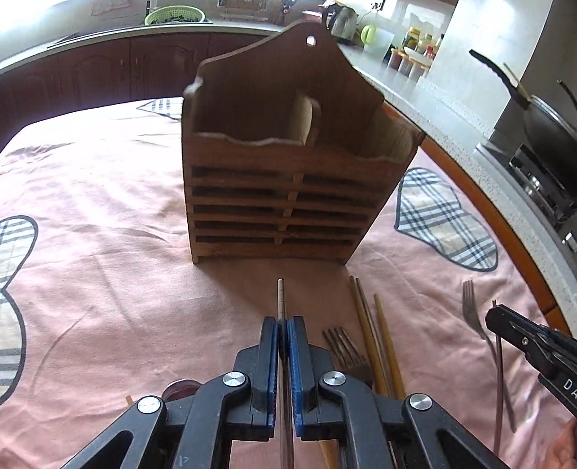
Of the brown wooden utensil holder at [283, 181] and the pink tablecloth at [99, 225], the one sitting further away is the pink tablecloth.
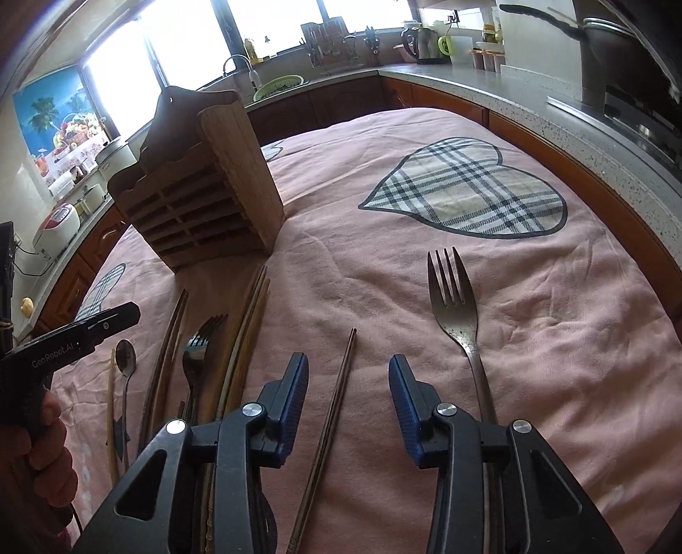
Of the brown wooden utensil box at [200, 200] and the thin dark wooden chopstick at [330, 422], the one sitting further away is the brown wooden utensil box.
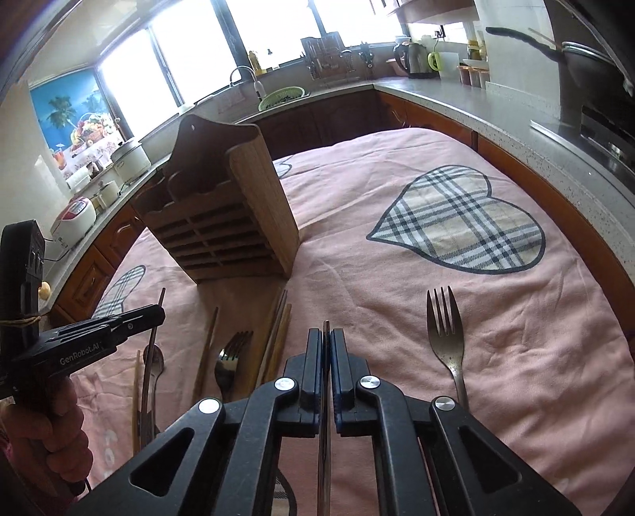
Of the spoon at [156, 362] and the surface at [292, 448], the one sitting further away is the spoon at [156, 362].
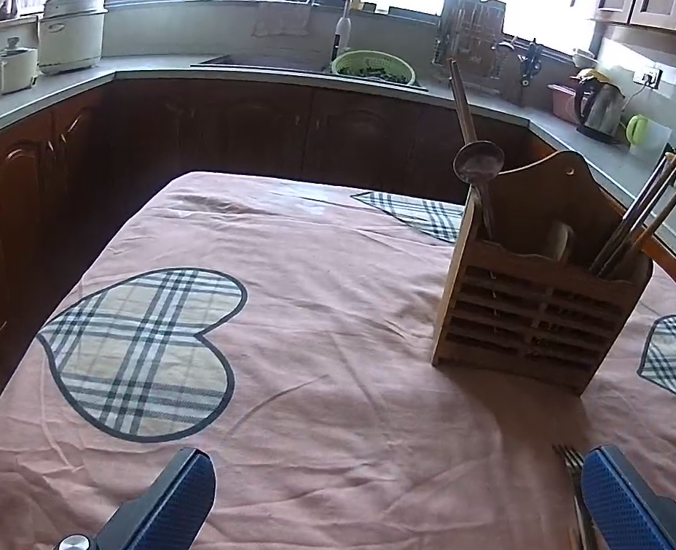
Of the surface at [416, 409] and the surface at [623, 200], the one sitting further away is the surface at [623, 200].
